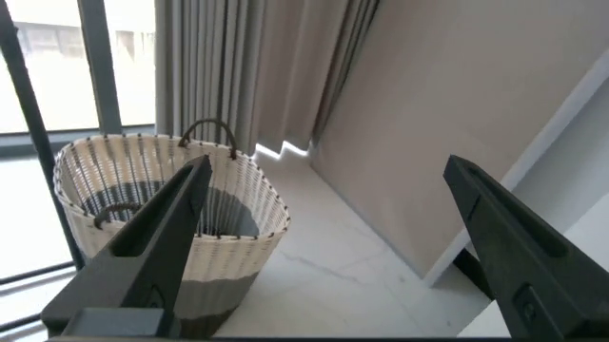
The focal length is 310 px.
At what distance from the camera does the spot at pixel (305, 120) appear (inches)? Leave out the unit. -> 71.0
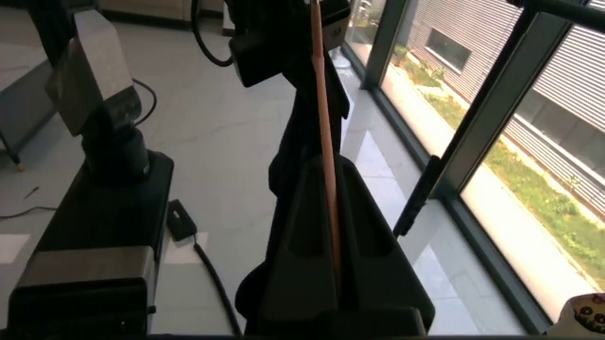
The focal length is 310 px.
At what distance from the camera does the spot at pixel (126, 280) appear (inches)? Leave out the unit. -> 14.9
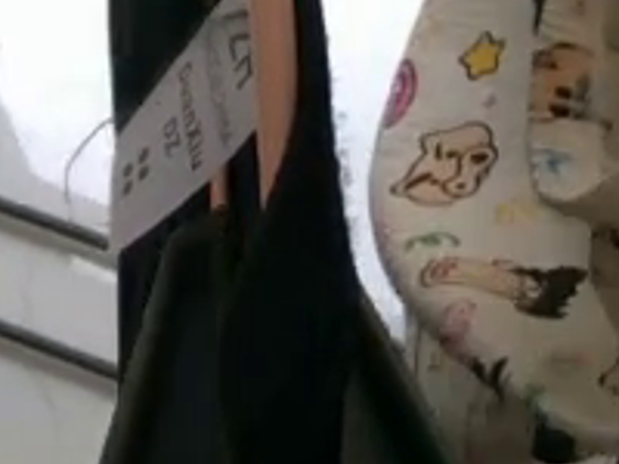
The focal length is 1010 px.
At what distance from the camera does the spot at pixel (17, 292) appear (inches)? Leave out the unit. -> 48.9
